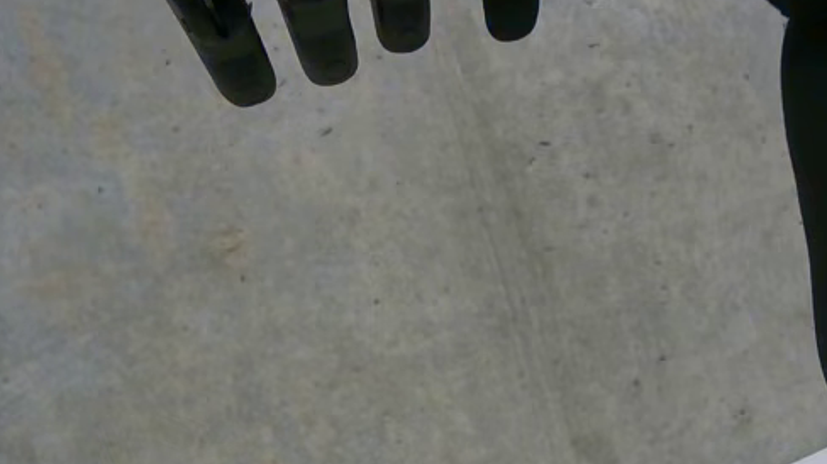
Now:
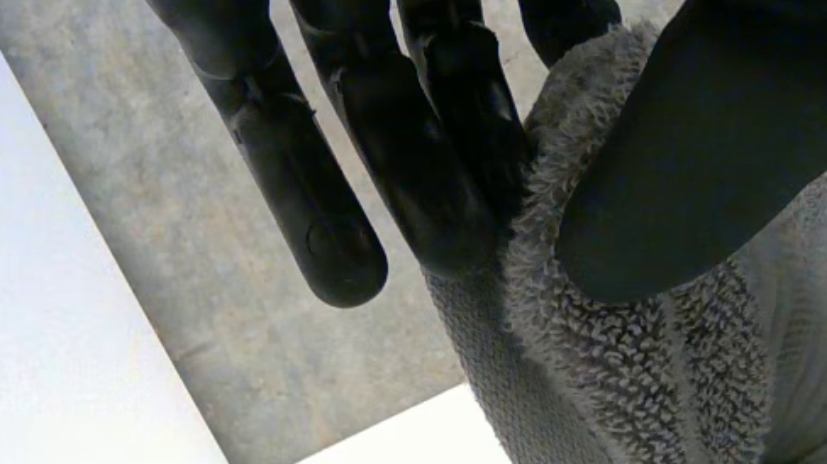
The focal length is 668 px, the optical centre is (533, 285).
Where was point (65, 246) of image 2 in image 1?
out of view
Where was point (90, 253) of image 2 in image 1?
out of view
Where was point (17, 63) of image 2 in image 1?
out of view
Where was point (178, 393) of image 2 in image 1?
out of view
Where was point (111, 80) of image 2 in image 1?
out of view
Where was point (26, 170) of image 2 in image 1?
out of view
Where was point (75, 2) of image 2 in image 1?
out of view
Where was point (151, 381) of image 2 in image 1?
out of view
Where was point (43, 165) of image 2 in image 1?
out of view
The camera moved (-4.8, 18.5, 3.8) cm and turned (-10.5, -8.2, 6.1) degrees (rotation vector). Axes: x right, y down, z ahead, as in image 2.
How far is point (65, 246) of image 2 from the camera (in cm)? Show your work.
Match in image 1: out of view, so can't triangulate
Depth by eye: about 52.5 cm
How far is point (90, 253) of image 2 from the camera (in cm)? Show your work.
Match in image 1: out of view, so can't triangulate
Depth by eye: about 55.3 cm
